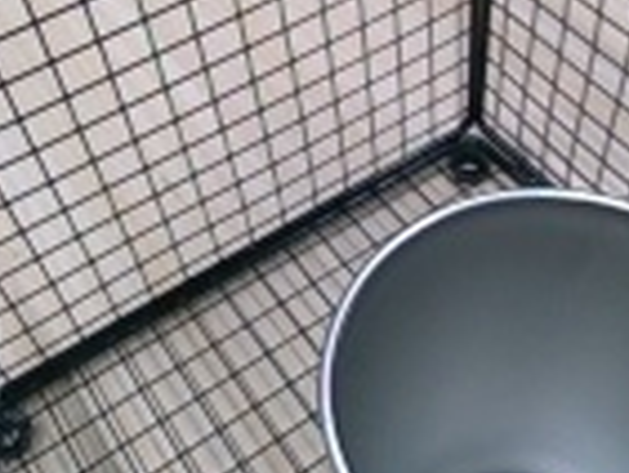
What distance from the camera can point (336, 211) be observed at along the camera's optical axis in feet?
1.124

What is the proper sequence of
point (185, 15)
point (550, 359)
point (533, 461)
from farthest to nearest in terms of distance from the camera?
1. point (185, 15)
2. point (533, 461)
3. point (550, 359)

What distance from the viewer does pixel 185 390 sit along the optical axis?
309 mm

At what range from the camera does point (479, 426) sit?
0.260 metres

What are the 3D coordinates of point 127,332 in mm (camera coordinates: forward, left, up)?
(321, 60, -30)

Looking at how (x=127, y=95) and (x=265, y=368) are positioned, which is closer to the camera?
(x=265, y=368)

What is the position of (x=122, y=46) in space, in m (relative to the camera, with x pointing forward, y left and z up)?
(0.411, 0.081, 0.081)

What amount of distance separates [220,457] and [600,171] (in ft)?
0.533

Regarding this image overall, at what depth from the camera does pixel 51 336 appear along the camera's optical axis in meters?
0.328

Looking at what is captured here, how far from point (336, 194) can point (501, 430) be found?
0.393 ft

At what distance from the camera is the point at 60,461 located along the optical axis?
0.299m

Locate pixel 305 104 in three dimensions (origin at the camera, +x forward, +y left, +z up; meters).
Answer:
(0.380, 0.003, 0.052)

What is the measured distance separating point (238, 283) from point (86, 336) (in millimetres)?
53

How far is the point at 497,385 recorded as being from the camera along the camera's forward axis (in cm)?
24.8

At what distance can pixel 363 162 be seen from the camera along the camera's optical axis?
14.19 inches

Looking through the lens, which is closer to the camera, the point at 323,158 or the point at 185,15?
the point at 323,158

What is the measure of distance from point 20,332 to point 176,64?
0.132 meters

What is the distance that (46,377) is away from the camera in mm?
313

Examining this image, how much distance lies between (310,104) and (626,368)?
7.45 inches

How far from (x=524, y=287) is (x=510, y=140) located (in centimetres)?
15.0

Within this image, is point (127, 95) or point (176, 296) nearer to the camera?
point (176, 296)

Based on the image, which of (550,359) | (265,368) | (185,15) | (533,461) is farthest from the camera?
(185,15)

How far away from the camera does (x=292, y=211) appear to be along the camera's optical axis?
0.350 m
